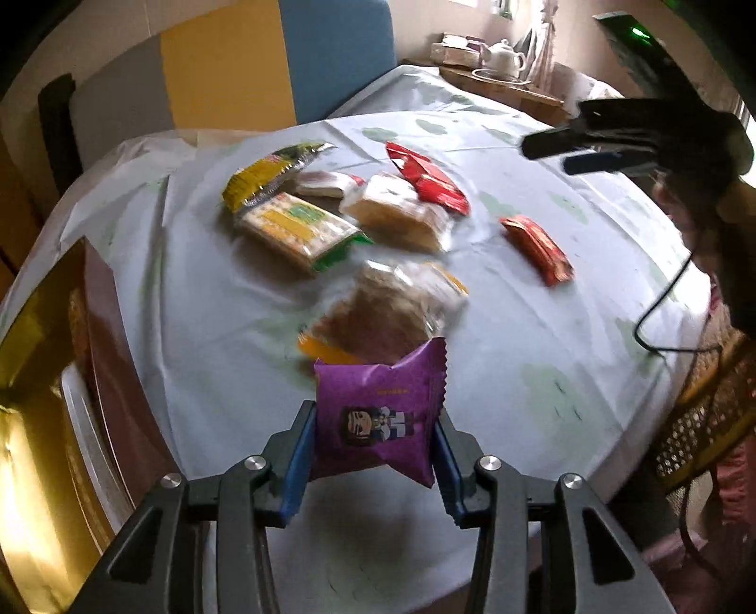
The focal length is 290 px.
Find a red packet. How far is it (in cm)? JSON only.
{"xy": [431, 184], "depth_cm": 21.4}
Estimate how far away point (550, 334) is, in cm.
16.7
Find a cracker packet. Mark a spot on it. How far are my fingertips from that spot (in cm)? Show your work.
Where the fingertips would meet: pixel (370, 405), depth ≈ 13.1 cm
Cracker packet: pixel (376, 414), depth ≈ 9.5 cm
Forward = object depth − fingertip depth = 9.5 − 13.1 = -3.6 cm
Right of the fingertips ≈ 0.2 cm
Down from the fingertips ≈ -0.6 cm
Straight-line distance = √(forward² + right² + down²) = √((-3.6)² + 0.2² + (-0.6)²) = 3.7 cm
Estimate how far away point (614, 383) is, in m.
0.146
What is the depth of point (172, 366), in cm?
14.7
